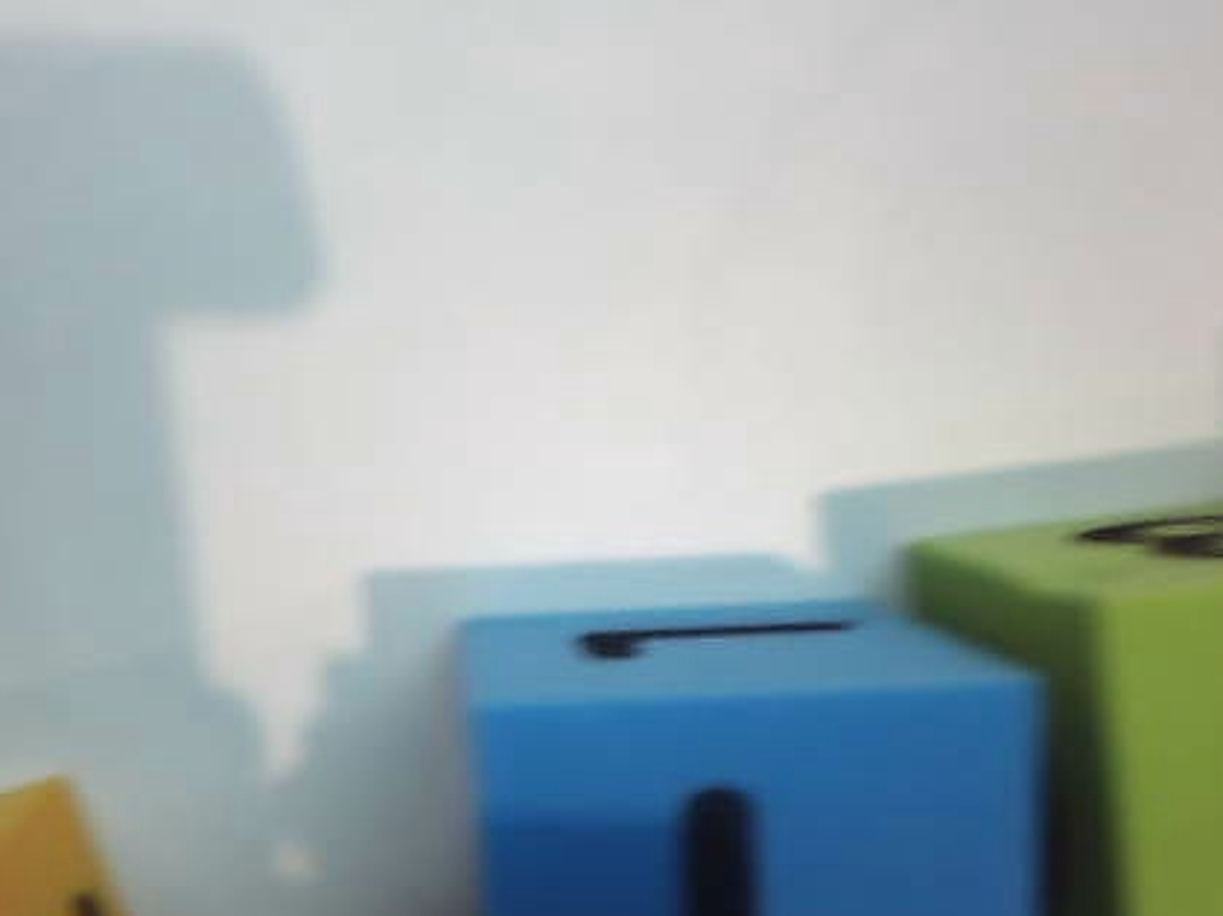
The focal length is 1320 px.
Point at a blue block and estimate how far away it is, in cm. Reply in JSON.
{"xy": [760, 812], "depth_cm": 11.9}
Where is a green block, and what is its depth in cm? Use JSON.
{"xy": [1189, 637], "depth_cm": 11.5}
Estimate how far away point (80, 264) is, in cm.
16.0
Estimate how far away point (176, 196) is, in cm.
15.8
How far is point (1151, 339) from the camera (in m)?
0.16
